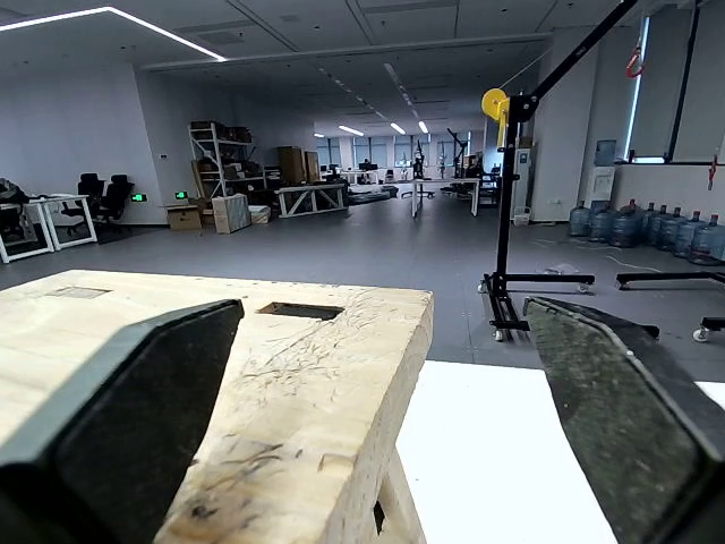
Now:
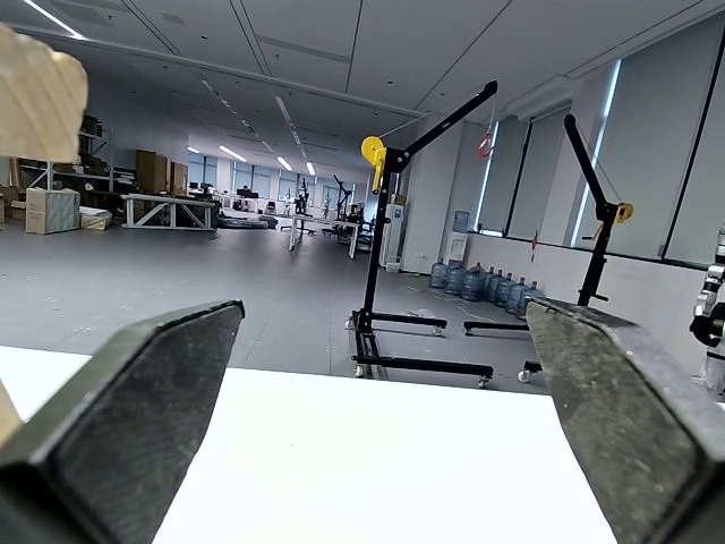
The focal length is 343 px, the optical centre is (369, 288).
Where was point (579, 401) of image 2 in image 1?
on the gripper
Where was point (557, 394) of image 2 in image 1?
on the gripper
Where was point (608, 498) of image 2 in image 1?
on the gripper
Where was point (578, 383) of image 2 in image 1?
on the gripper
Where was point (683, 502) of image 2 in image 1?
on the gripper
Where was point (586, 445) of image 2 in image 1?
on the gripper
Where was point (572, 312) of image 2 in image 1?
on the gripper
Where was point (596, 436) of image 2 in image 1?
on the gripper
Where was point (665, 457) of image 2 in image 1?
on the gripper
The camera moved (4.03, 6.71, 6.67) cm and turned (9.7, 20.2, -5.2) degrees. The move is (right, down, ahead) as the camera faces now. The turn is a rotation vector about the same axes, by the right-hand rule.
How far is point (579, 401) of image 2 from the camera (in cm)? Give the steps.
Match in image 1: it moves with the camera, so can't triangulate
Depth by eye ≈ 7.3 cm
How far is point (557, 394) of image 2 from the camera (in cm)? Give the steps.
Match in image 1: it moves with the camera, so can't triangulate
Depth by eye ≈ 8.1 cm
